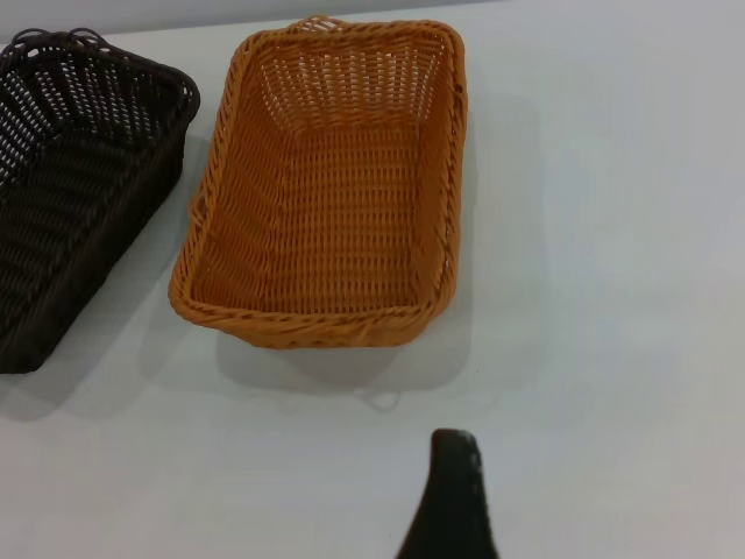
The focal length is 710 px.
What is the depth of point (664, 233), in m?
0.534
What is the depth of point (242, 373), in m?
0.520
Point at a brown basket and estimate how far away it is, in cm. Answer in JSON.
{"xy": [333, 197], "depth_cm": 58.7}
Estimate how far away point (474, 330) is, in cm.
51.4
